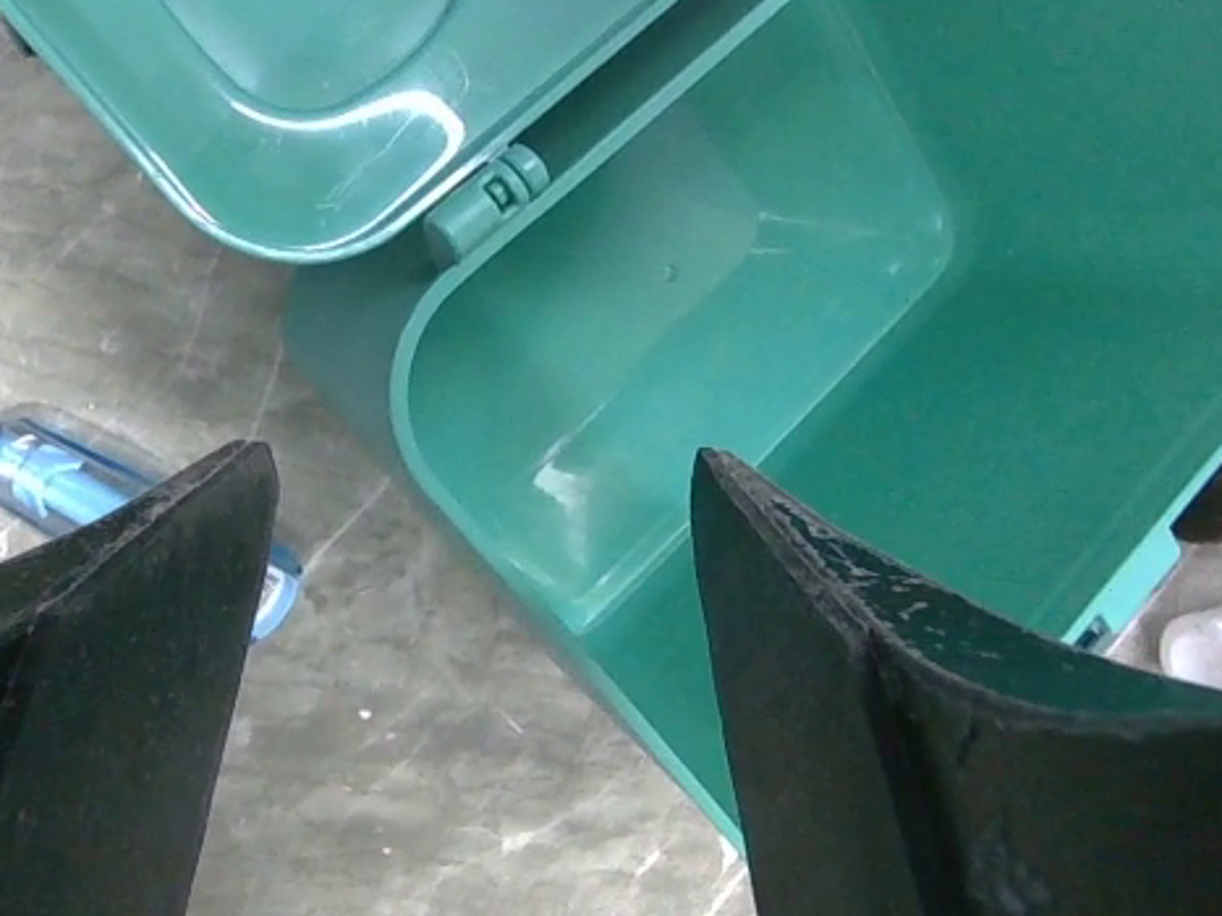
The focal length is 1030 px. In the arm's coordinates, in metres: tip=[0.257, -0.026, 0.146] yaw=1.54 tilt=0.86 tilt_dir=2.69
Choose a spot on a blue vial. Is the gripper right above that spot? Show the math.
Blue vial: pixel (48, 467)
Going straight down, the gripper lands at: (317, 370)
Offset right in the image ≈ -0.065 m
Offset up in the image ≈ -0.018 m
Image right, in the arm's axes = (cos(yaw), sin(yaw)) = (cos(1.54), sin(1.54)) = (0.031, 1.000)
Image up, in the arm's axes = (-sin(yaw), cos(yaw)) = (-1.000, 0.031)
Move = offset right × image right + offset up × image up = -0.065 × (0.031, 1.000) + (-0.018) × (-1.000, 0.031) = (0.016, -0.066) m
Target = tip + move = (0.257, -0.026) + (0.016, -0.066) = (0.273, -0.092) m
Distance to move = √(0.016² + (-0.066)²) = 0.068 m
Lined up (within 0.02 m)? 0.068 ≥ 0.02, so no
